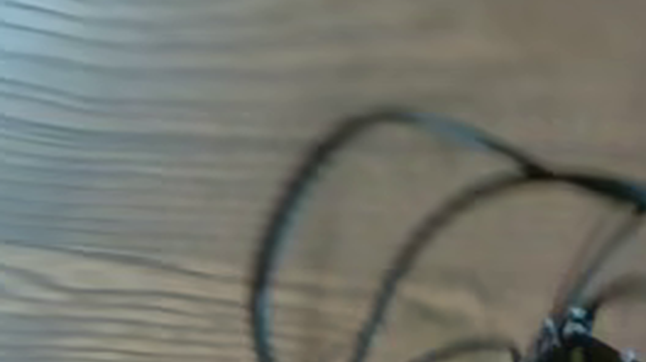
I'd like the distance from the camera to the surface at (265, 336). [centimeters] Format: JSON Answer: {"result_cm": 33.2}
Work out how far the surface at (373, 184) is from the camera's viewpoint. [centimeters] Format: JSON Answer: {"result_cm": 35.0}
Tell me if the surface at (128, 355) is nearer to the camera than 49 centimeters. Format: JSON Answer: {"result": true}
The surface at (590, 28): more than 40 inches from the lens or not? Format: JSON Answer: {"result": false}
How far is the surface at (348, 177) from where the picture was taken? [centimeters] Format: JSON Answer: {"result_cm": 33.8}
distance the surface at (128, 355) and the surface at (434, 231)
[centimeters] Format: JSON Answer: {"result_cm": 16.0}
